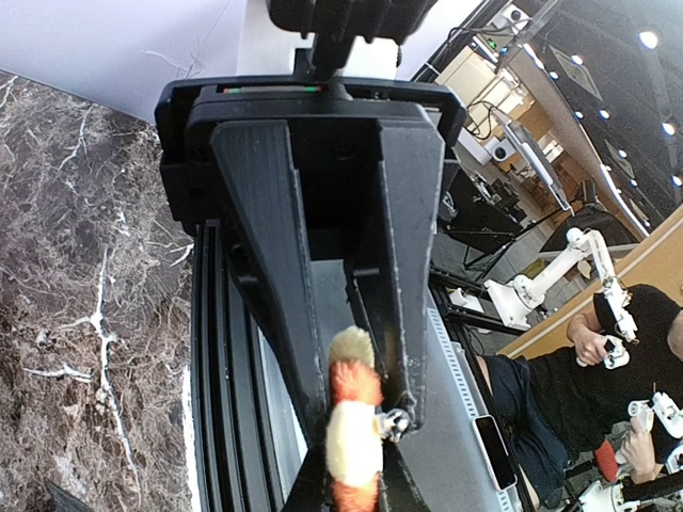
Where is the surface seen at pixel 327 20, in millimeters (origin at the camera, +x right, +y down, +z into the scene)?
(-3, -65, 89)

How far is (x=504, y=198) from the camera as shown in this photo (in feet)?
11.68

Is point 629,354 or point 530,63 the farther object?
point 530,63

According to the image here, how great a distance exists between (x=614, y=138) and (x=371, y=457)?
5.78 m

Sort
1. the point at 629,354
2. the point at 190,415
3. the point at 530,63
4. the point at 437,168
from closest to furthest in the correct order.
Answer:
the point at 437,168
the point at 190,415
the point at 629,354
the point at 530,63

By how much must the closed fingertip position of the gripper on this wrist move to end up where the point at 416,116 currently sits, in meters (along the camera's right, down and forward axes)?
(0.021, -0.093, 0.007)

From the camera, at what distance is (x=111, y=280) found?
36.8 centimetres

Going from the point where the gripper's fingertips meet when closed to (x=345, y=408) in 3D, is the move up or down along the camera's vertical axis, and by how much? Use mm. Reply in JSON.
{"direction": "up", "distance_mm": 22}

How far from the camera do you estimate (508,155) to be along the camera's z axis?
2.183 feet

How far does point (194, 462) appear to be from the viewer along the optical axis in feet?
0.98

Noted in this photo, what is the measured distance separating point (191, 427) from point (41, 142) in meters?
0.45

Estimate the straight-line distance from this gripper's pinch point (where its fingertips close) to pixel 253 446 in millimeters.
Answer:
311

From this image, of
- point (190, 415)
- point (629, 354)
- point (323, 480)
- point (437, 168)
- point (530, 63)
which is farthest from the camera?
point (530, 63)

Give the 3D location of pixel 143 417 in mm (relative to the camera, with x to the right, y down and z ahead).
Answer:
(-187, 159, 297)

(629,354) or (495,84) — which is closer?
(629,354)

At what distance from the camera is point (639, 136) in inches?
133.78

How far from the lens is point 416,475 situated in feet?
1.47

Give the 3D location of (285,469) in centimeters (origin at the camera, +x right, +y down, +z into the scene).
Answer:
(-1.2, 4.9, 7.3)

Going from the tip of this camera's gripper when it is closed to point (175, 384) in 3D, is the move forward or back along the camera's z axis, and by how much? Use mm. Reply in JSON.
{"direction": "forward", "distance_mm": 250}

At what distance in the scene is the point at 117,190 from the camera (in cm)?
45.3

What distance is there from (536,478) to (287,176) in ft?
3.09

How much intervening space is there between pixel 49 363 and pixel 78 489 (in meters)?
0.12

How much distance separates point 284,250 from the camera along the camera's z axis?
81 millimetres

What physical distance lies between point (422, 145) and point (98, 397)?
13.89 inches

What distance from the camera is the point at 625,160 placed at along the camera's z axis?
400.5 centimetres

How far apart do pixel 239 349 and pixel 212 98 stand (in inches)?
14.85
